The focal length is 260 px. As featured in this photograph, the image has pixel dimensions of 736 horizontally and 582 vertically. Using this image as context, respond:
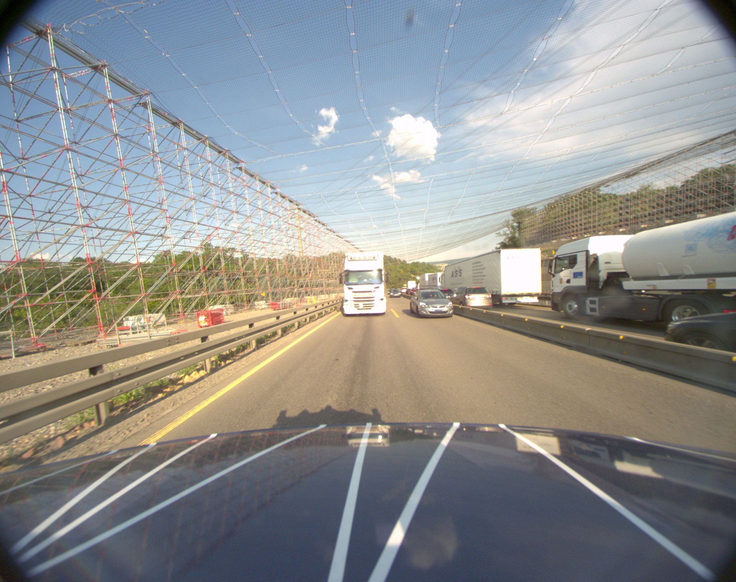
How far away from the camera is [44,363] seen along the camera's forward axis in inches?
372

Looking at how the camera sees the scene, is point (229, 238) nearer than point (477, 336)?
No

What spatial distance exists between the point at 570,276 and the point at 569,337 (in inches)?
250

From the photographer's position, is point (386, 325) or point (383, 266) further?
point (383, 266)

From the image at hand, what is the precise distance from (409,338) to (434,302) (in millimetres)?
5739

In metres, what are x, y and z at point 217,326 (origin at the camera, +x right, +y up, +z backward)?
(-9.23, -2.01, -15.73)

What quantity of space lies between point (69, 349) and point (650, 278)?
23567mm

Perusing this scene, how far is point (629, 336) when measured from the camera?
772 cm

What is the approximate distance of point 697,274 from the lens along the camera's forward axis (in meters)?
6.86

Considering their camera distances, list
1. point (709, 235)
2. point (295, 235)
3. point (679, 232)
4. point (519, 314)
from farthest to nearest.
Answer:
point (295, 235), point (519, 314), point (679, 232), point (709, 235)

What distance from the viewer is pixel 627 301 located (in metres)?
8.70

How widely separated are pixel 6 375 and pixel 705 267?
2037 cm

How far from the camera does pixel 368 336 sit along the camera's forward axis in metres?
9.15

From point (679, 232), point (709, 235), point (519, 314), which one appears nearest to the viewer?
point (709, 235)

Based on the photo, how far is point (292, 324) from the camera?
31.8 feet

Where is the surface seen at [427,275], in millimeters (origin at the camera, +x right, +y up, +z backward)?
(10215, 3172, -45555)

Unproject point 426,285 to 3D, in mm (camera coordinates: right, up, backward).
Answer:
(10019, 1550, -45554)

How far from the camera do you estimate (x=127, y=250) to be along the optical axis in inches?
773

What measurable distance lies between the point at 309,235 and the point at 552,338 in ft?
172

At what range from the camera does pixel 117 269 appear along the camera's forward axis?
18.3 metres

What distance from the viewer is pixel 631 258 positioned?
853 cm

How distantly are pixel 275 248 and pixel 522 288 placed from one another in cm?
2876

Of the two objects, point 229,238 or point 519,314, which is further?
point 229,238
